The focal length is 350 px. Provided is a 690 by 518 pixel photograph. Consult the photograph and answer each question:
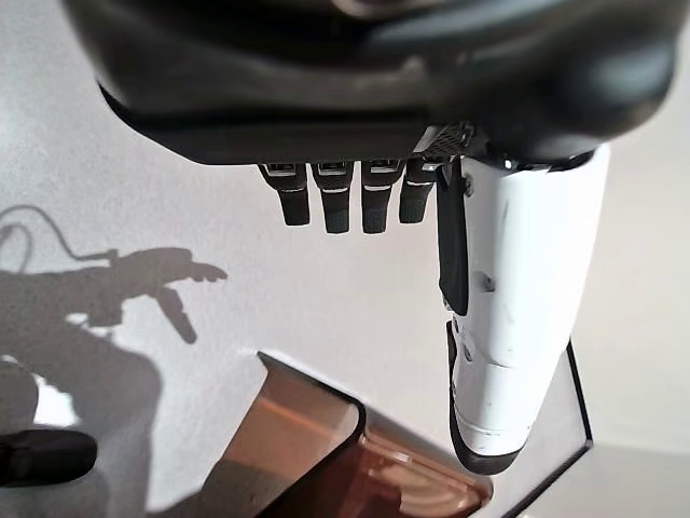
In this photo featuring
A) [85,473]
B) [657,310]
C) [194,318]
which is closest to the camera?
[85,473]

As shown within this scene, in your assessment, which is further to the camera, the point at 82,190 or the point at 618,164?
the point at 618,164

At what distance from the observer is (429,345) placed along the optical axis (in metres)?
0.962

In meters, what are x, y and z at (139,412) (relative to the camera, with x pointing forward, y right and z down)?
(0.544, -0.337, 0.244)

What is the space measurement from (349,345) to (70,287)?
0.522 m

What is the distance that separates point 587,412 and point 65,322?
69.15 inches

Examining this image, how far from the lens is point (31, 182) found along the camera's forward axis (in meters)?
0.506

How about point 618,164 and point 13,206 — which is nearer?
point 13,206

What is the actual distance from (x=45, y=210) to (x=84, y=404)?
0.941ft

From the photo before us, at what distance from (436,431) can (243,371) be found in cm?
55.9

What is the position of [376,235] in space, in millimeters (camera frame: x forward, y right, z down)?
(907, 52, -50)

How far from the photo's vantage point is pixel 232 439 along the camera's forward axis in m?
0.619

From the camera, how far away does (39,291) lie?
0.494m

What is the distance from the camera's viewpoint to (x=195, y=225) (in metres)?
0.636

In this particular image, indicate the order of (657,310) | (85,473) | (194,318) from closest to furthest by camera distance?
(85,473), (194,318), (657,310)

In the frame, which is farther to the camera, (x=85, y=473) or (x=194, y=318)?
(x=194, y=318)

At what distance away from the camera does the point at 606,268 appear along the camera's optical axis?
143.6 cm

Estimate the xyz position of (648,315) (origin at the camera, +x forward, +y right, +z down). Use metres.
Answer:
(1.326, 1.100, 0.226)

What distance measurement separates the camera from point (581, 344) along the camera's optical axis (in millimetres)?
1485

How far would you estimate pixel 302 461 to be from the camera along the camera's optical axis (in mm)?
687

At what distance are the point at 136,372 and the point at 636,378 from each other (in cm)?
163.9

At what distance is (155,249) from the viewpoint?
23.28 inches

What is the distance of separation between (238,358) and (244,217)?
0.270m
